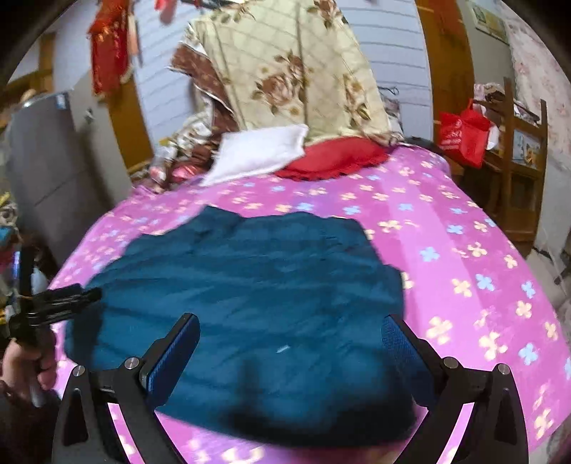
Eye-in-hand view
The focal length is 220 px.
Where along the depth axis is the pillow at (257, 154), counting from the camera? Round it.
Roughly 79 centimetres.
Report the depth value at the bed cover at (464, 257). Round it.
Roughly 29 centimetres.
Estimate how far from the lens the point at (253, 103) is. Round it.
Roughly 88 centimetres.
depth from camera for the jacket at (257, 303)
Round it.
Roughly 20 centimetres.
Which is nearer to the camera, would you say: the point at (120, 187) or the point at (408, 99)?
The point at (408, 99).
i need the depth for the point at (392, 400)
Round it.
Roughly 12 centimetres.
Given the point at (261, 404) and the point at (387, 97), return the one farther from the camera.
The point at (387, 97).
